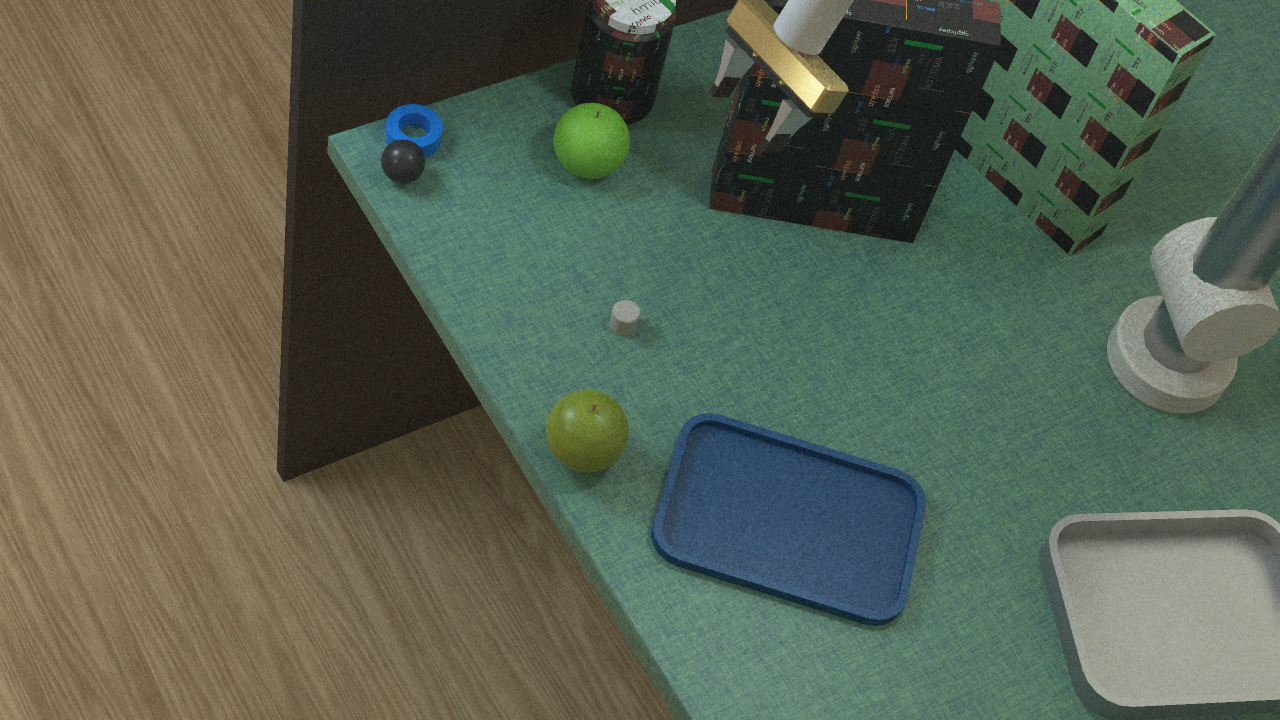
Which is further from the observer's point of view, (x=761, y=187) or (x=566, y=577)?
(x=566, y=577)

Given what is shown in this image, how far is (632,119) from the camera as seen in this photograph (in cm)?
202.9

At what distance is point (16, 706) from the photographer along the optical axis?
2336 millimetres

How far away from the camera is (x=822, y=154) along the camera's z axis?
75.42 inches

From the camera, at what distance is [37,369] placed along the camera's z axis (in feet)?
8.530

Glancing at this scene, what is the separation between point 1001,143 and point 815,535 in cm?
49.7

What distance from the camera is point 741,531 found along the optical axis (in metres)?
1.782

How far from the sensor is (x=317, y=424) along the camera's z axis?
2.496m

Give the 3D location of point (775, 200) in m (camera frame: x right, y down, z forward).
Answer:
(0.134, -0.157, 1.975)

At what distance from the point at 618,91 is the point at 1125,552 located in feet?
2.170

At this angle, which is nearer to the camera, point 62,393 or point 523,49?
point 523,49

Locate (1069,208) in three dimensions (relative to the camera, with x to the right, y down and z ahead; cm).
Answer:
(43.0, -15.2, 200.5)

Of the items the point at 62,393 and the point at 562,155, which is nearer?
the point at 562,155

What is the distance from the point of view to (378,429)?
2.587 m

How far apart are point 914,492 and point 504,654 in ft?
2.657

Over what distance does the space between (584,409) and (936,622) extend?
1.190 feet

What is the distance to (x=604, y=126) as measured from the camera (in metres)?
1.943
